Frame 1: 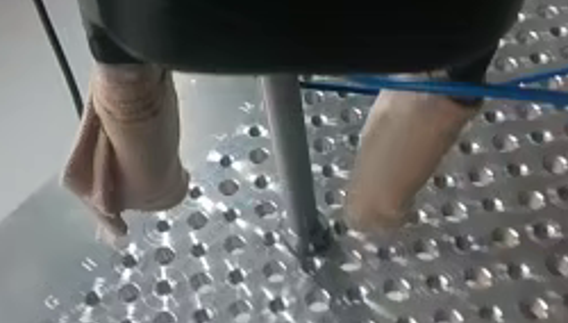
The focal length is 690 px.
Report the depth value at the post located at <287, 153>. 8.8 inches
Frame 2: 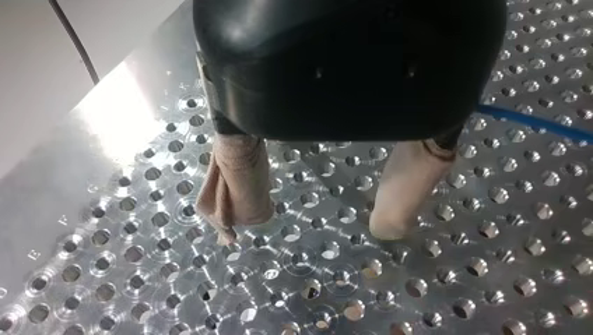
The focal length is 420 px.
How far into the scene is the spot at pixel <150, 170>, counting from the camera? 8.7 inches
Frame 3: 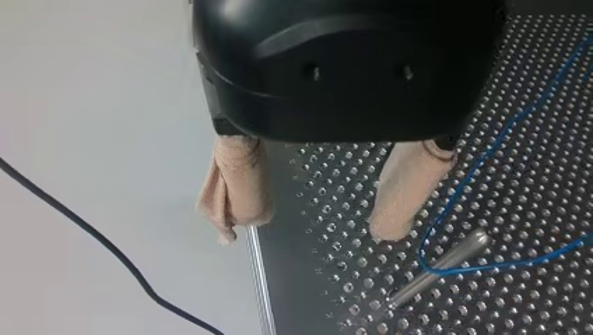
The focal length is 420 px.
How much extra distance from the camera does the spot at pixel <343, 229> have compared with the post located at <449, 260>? 5.1 inches
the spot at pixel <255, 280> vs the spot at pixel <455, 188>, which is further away The spot at pixel <455, 188>
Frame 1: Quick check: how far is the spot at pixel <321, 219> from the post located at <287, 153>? 2.2 inches
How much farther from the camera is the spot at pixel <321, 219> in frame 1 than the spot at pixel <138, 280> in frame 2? 3.3 inches
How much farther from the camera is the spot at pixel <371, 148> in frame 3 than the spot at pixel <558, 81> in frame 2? 8.9 inches
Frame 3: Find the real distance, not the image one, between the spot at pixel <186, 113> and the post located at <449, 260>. 13.0 inches
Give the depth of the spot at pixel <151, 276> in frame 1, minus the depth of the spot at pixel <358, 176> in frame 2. 2.1 inches
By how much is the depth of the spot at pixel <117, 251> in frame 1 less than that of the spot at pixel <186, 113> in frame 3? 8.2 inches
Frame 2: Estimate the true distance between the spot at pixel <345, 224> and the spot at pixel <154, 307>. 3.6 inches
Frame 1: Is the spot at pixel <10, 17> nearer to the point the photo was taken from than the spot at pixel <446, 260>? No
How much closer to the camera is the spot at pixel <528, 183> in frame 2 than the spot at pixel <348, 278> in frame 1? 2.0 inches
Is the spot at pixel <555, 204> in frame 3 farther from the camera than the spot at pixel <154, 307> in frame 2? Yes
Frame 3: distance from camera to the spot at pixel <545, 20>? 25.2 inches
